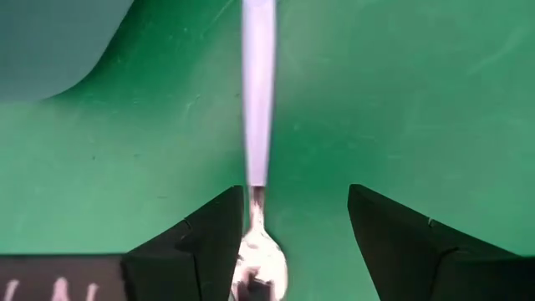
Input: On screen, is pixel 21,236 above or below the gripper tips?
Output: below
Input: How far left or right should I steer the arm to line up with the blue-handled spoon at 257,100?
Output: left by 1.6 cm
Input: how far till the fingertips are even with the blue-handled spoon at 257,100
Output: 3.0 cm
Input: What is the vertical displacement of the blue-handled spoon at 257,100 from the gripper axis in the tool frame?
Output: up by 3.5 cm
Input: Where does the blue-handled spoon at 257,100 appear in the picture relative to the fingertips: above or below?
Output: above
